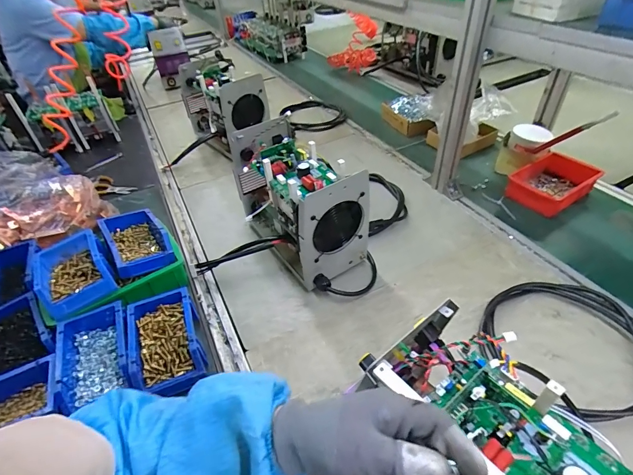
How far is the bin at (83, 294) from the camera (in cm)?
64.5
